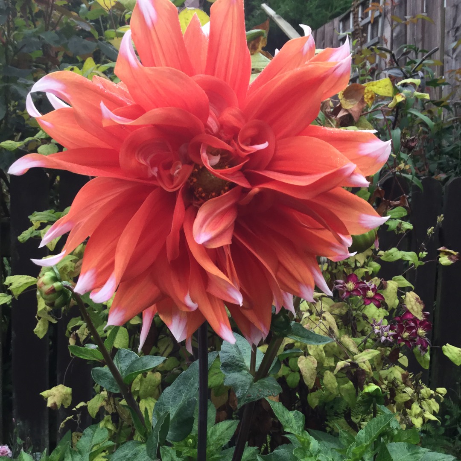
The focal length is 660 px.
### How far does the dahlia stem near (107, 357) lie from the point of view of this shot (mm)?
506 millimetres.

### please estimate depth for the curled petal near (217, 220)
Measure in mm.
393 millimetres.

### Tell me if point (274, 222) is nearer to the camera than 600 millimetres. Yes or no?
Yes.

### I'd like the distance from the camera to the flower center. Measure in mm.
426 millimetres.

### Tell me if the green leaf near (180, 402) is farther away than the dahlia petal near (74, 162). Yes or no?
Yes.

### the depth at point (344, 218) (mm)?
414 millimetres.

